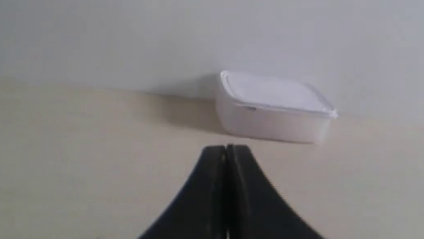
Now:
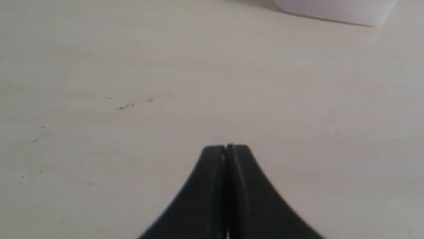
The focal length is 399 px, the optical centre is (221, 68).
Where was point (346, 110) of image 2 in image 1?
hidden
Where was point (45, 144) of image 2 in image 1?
out of view
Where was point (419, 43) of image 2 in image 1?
[356, 158]
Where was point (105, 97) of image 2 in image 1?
out of view
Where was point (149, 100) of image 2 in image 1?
out of view
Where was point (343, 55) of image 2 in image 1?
[287, 175]
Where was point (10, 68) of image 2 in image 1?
out of view
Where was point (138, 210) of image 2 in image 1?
out of view
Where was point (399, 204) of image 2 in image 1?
out of view
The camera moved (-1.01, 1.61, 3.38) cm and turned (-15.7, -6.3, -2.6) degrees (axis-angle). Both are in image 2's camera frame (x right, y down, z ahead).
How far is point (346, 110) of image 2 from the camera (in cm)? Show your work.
In image 1: hidden, so can't triangulate
Depth by eye ≈ 43.1 cm
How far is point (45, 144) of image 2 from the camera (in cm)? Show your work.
In image 1: out of view, so can't triangulate
Depth by eye ≈ 32.1 cm
